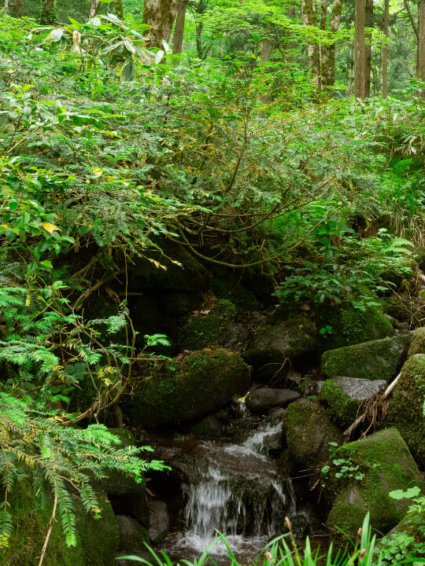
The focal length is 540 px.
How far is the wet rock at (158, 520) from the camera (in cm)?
486.3
